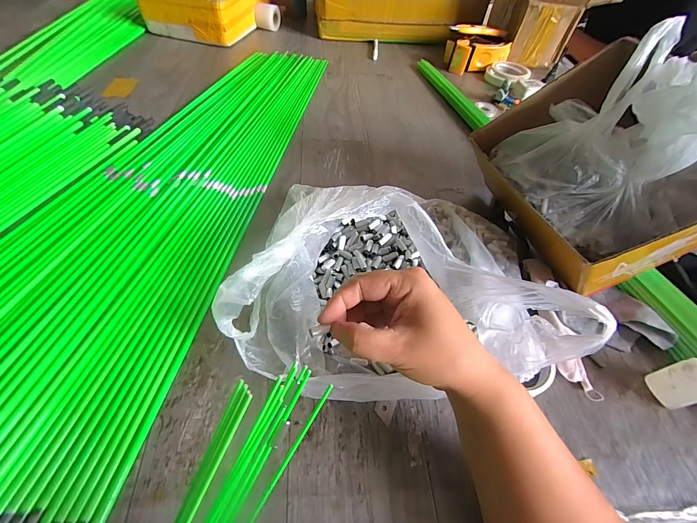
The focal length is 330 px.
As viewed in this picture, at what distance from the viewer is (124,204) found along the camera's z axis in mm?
442

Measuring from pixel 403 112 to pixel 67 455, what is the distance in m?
0.703

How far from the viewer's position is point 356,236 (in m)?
0.399

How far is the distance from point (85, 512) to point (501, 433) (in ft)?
1.023

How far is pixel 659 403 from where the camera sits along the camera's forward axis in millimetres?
330

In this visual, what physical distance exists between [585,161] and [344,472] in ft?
1.249

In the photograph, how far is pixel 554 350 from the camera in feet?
0.880

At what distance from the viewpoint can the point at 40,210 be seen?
444 mm

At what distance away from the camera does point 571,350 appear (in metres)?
0.258

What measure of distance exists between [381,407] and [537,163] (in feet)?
1.036

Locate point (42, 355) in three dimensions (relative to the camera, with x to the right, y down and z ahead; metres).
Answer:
(-0.289, 0.089, 0.310)

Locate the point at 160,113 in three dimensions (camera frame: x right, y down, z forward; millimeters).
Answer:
(-349, -276, 611)

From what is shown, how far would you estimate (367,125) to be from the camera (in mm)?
633

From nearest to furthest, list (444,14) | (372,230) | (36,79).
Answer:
(372,230) → (36,79) → (444,14)

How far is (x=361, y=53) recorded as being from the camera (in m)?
0.843

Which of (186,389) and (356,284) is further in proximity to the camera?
(186,389)

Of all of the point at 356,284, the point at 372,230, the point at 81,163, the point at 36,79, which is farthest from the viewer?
the point at 36,79

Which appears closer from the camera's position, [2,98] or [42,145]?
[42,145]

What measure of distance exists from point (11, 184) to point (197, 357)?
15.93 inches

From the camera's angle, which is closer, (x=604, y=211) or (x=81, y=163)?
(x=604, y=211)

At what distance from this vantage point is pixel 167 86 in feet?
2.225

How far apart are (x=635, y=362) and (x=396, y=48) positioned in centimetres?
87.1

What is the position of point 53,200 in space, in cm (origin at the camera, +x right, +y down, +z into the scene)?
(-41.3, -8.6, 46.0)
